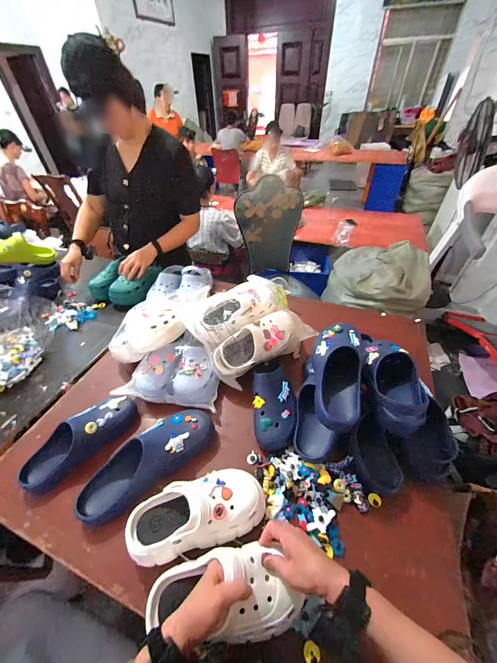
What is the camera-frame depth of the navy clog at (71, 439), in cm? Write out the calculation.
Edges: (20, 485), (130, 398)
Physical size parallel to the image plane ~ 33.3 cm
Size in the image = sqrt((130 - 20)**2 + (485 - 398)**2) = 140 px
Focal length ~ 260 px
Depth = focal length * physical size / size in the image = 260 * 33.3 / 140 = 61.8 cm
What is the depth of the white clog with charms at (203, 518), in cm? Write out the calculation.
Edges: (124, 538), (262, 491)
Physical size parallel to the image plane ~ 27.1 cm
Size in the image = sqrt((262 - 124)**2 + (538 - 491)**2) = 146 px
Depth = focal length * physical size / size in the image = 260 * 27.1 / 146 = 48.3 cm
